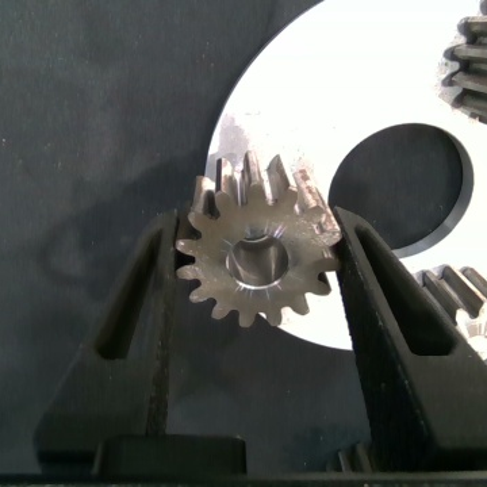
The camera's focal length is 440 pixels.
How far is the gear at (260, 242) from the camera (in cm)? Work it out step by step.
Actual span: about 3.8 cm
Endpoints: (189, 218), (338, 268)
Span in pixels = sqrt((338 - 189)^2 + (268 - 218)^2) = 157 px
Depth = focal length * actual span / span in pixels = 440 * 3.8 / 157 = 10.6 cm
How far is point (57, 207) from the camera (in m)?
0.17
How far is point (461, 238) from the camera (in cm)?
16.3
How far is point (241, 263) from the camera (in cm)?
11.3
